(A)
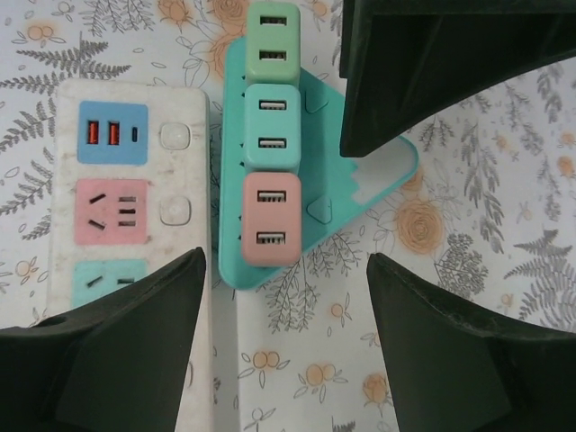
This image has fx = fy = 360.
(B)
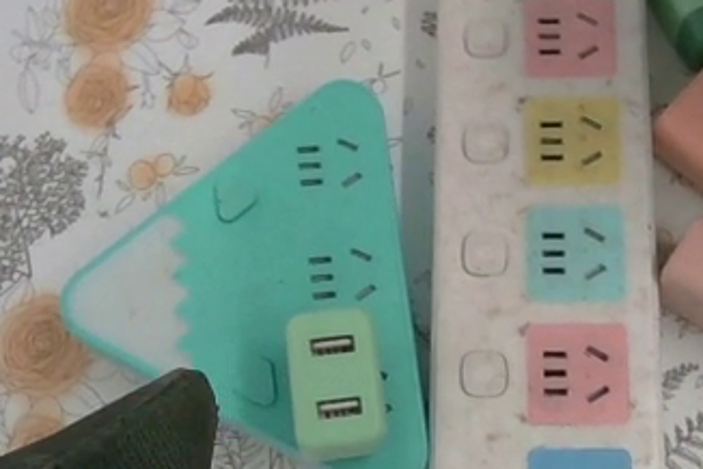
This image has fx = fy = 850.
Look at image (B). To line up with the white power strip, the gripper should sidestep right.
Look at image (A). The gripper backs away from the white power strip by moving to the right.
